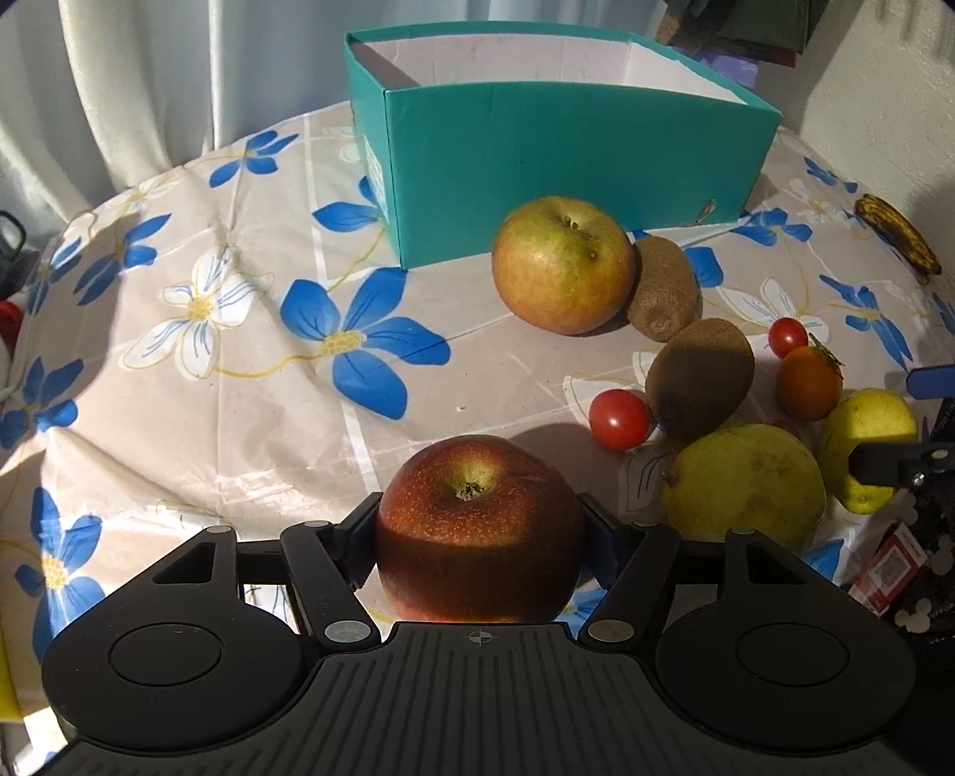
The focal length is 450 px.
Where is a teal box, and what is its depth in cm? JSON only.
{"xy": [476, 119], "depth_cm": 18.4}
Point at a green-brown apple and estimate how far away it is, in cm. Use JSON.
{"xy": [561, 259], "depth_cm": 18.4}
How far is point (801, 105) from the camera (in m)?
0.443
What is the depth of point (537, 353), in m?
0.221
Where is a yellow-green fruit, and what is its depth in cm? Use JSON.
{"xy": [754, 475], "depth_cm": 12.9}
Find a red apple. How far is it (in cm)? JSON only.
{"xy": [478, 537], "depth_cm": 10.0}
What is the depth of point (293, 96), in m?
0.374
